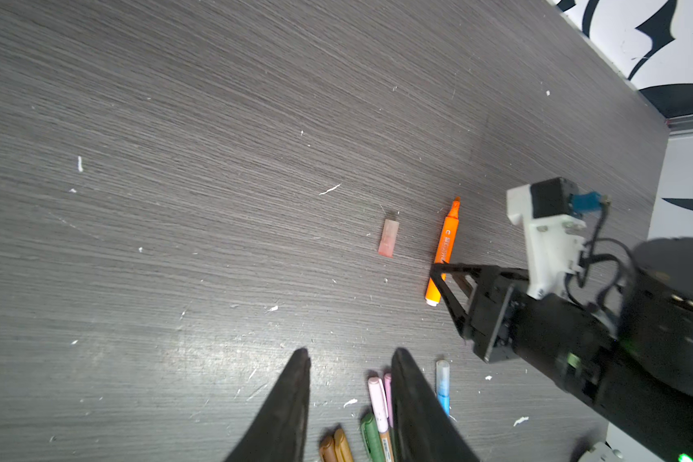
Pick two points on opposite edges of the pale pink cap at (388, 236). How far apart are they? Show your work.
Actual size ≈ 3.6 cm
Opposite edges: (384, 255), (392, 220)
Size in pixels = √((392 - 384)² + (255 - 220)²) = 36 px
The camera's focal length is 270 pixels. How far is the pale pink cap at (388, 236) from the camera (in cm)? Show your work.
Distance = focal length × actual size / size in pixels = 270 × 3.6 / 36 = 27.0 cm
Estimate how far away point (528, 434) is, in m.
0.426
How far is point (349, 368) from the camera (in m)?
0.290
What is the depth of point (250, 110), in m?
0.236
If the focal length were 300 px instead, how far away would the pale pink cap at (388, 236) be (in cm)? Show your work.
Distance = focal length × actual size / size in pixels = 300 × 3.6 / 36 = 30.0 cm
